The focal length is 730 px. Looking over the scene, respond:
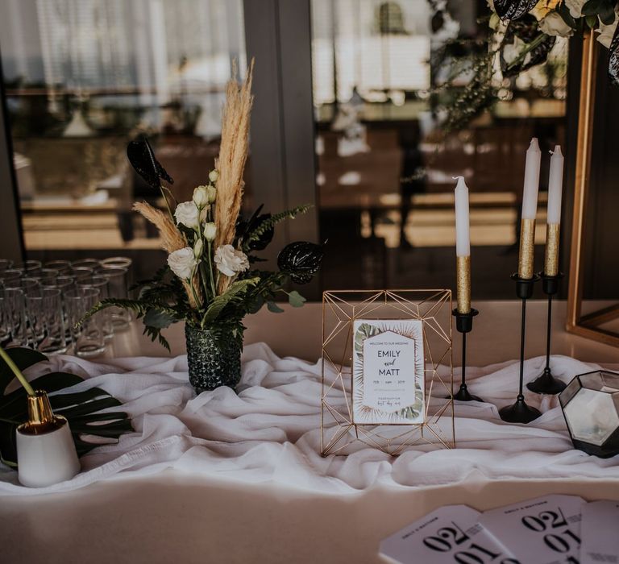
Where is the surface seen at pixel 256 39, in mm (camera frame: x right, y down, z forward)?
(-182, -836, 2512)

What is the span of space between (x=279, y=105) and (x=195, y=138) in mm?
594

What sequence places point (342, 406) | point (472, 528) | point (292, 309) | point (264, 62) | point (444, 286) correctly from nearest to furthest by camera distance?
point (472, 528) → point (342, 406) → point (292, 309) → point (264, 62) → point (444, 286)

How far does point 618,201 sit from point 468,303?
6.34ft

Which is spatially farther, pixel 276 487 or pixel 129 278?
pixel 129 278

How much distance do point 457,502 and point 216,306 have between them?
493 mm

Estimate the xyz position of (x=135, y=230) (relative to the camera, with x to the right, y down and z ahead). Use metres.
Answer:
(-0.76, -0.23, 3.20)

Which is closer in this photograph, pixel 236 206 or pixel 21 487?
pixel 21 487

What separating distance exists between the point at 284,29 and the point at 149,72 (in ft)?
2.50

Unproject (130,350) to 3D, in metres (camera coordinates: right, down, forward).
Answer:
(-0.39, 0.15, 1.57)

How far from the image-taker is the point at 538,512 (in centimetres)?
91

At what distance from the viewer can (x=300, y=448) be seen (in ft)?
3.50

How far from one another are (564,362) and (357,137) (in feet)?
5.96

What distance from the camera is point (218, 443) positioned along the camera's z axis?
1098mm

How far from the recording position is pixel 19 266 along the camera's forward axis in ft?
8.52

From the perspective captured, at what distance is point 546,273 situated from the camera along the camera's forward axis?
1.21 meters

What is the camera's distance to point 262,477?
1007 mm

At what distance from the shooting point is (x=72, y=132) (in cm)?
308

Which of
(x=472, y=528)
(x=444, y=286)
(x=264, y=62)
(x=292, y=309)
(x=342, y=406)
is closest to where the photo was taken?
(x=472, y=528)

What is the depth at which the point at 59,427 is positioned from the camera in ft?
3.19

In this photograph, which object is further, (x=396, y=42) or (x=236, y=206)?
(x=396, y=42)

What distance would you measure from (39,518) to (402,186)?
235 cm

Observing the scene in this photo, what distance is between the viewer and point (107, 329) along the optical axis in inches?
64.4
